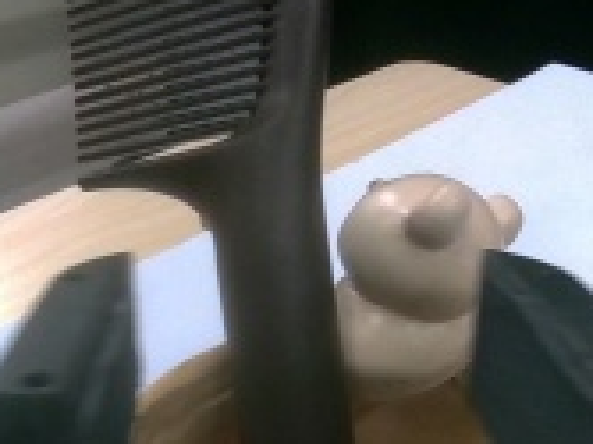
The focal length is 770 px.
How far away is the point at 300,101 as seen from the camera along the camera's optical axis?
10.1cm

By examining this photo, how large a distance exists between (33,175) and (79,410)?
5.789 ft

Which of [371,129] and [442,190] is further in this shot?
[371,129]

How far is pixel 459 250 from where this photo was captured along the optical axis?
12.2 cm

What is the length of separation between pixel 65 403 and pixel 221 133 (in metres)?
0.050

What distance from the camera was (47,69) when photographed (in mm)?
1495

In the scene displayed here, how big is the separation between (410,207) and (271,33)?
35mm

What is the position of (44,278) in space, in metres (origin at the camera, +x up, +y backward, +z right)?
(-0.023, -0.306, -0.103)

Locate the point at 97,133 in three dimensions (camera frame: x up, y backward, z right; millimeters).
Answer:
(14, -118, -31)

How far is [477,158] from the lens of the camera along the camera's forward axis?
375 mm

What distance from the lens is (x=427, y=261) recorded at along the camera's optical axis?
0.400ft

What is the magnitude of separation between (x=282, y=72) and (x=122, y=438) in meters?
0.050

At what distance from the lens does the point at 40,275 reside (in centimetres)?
30.8

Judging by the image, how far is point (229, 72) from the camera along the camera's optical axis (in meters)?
0.107

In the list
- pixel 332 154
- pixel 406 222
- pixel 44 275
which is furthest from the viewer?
pixel 332 154

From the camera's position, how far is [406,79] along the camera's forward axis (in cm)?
52.9

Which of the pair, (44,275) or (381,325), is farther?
(44,275)

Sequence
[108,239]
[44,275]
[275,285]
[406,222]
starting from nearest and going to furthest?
[275,285] → [406,222] → [44,275] → [108,239]

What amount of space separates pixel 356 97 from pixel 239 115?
40.1cm

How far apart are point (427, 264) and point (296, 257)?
3.1 centimetres

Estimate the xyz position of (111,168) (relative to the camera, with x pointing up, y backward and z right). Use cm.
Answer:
(0.8, -11.5, -2.8)

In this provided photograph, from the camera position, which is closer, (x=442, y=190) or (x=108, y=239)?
(x=442, y=190)

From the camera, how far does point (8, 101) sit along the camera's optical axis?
1457mm
